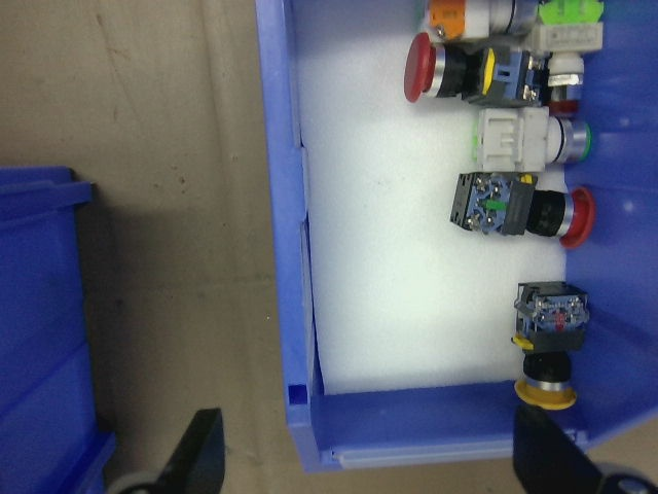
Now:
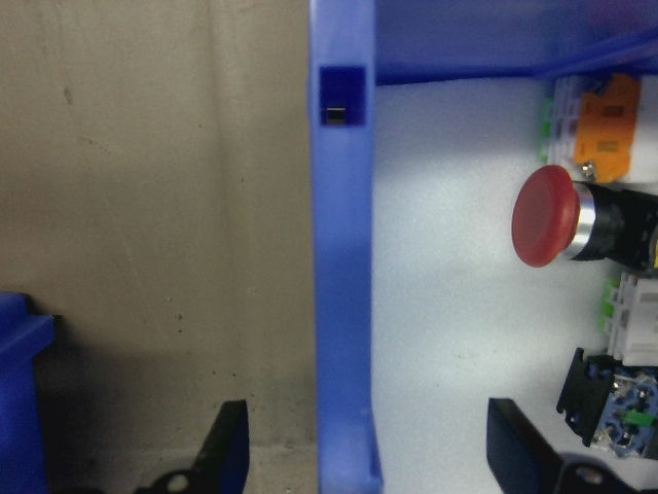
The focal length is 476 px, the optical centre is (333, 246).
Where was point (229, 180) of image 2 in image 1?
[214, 75]
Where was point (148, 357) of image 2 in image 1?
[160, 215]
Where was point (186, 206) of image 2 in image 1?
[184, 96]
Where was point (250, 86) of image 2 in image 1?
[225, 8]
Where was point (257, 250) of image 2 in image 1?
[236, 127]
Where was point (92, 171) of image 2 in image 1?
[116, 73]
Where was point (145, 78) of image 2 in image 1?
[152, 5]
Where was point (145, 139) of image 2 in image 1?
[153, 48]
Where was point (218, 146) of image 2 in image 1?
[205, 51]
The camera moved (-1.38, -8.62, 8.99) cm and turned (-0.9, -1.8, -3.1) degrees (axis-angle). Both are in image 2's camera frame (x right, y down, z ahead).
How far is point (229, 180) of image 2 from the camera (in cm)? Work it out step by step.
Same point in image 1: (214, 75)
Lens distortion: small
Without the rotation = (214, 75) rotated by (0.9, 1.8, 3.1) degrees = (239, 62)
Parallax in y = 62 − 180 = -118 px
Pixels from centre = 62 − 246 = -184 px
Depth = (focal length × move down − pixels from centre × move ahead) / parallax = (476 × (-8.62) − (-184) × 8.99) / (-118) = (-4103.12 − (-1654.16)) / (-118) = -2448.96 / (-118) = 20.8 cm
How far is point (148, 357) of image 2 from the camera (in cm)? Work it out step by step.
Same point in image 1: (160, 215)
Lens distortion: small
Without the rotation = (160, 215) rotated by (0.9, 1.8, 3.1) degrees = (179, 199)
Parallax in y = 199 − 357 = -158 px
Pixels from centre = 199 − 246 = -47 px
Depth = (focal length × move down − pixels from centre × move ahead) / parallax = (476 × (-8.62) − (-47) × 8.99) / (-158) = (-4103.12 − (-422.53)) / (-158) = -3680.59 / (-158) = 23.3 cm
